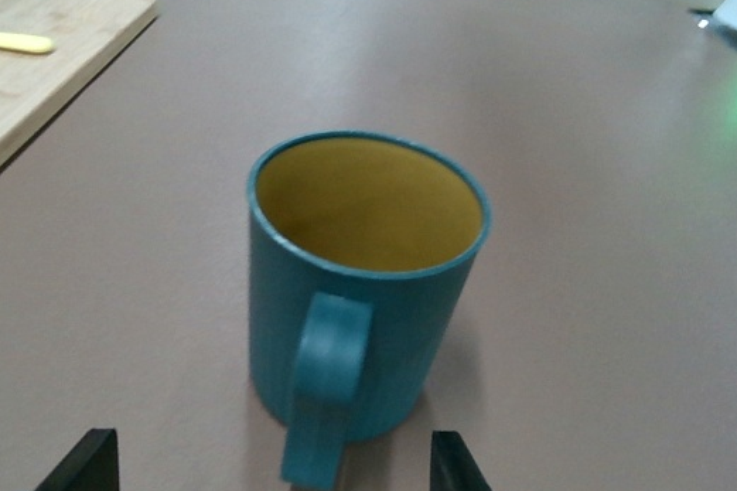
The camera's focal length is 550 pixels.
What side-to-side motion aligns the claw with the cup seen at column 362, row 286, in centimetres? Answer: 2.5 centimetres right to line up with the cup seen at column 362, row 286.
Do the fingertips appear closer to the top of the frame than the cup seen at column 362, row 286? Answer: No.
